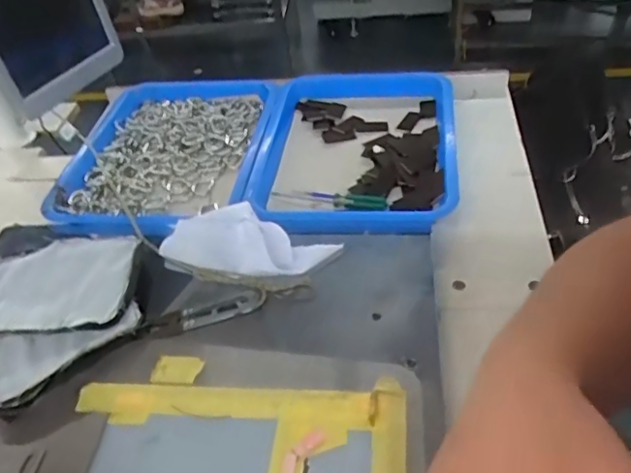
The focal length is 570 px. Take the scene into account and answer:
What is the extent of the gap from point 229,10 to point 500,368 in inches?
104.26

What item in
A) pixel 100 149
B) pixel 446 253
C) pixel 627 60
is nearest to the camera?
pixel 446 253

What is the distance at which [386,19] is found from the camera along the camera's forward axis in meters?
2.505

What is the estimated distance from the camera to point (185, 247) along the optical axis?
0.554m

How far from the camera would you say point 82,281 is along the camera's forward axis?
52.3 centimetres

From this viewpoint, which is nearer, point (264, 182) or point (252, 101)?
point (264, 182)

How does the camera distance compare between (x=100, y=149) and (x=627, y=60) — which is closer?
(x=100, y=149)

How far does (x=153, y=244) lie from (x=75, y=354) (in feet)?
0.473

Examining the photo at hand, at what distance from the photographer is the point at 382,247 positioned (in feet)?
1.783

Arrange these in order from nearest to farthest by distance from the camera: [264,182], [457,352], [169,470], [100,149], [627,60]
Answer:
[169,470]
[457,352]
[264,182]
[100,149]
[627,60]

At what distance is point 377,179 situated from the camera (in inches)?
24.42

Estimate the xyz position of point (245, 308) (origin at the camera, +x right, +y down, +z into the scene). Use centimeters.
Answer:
(-6.1, 6.4, 50.3)

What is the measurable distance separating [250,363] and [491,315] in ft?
0.693

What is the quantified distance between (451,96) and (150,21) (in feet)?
7.705

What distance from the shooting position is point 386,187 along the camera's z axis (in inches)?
24.09

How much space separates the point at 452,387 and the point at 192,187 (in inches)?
15.01

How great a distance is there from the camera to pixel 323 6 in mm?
2528

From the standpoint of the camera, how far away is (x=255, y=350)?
47.2 cm

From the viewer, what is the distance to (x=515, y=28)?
2.455 meters

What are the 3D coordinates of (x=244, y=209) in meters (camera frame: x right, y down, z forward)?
(-0.068, -0.026, 0.549)

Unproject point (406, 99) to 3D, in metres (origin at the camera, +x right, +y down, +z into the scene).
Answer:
(0.118, -0.178, 0.732)

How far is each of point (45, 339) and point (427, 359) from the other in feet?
1.048
